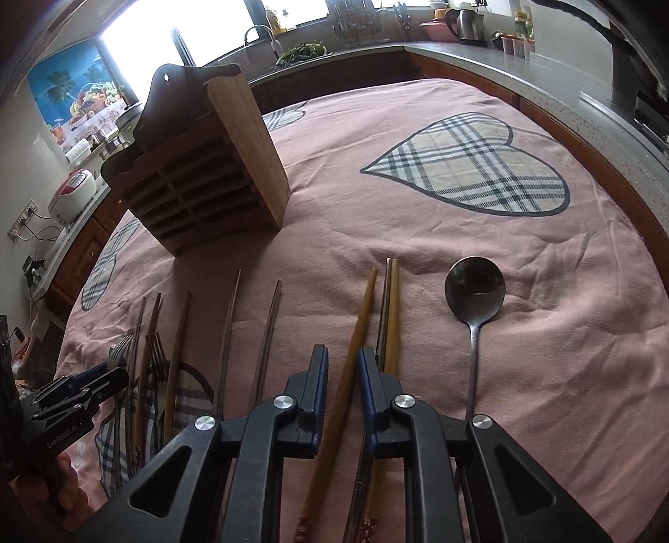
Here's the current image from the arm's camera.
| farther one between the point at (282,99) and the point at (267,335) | The point at (282,99). |
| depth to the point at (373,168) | 232 mm. |
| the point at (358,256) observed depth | 170 mm. |
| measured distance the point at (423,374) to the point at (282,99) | 1404 mm. |
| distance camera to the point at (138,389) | 153 mm. |
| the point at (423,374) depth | 118 mm. |
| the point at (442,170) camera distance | 203 mm. |
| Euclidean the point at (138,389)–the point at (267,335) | 136 mm. |
